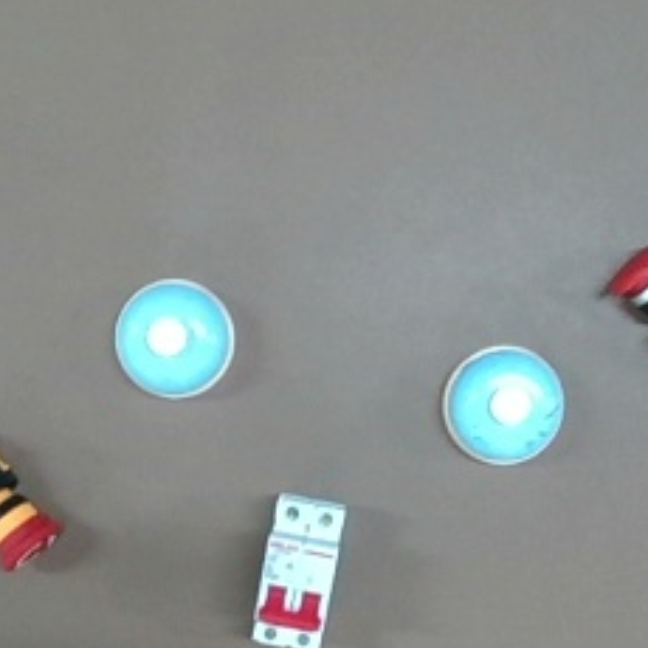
Is the white circuit breaker under 7.5 cm wide?
A. No
B. Yes
B
Looking at the picture, would you say the light blue dome bell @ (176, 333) is left or right of the white circuit breaker?
A. right
B. left
B
Is the width of the light blue dome bell smaller than 5 cm?
A. Yes
B. No
B
Assuming the white circuit breaker stays put, should the light blue dome bell be carried down or up in the picture to reach it?
A. up
B. down
B
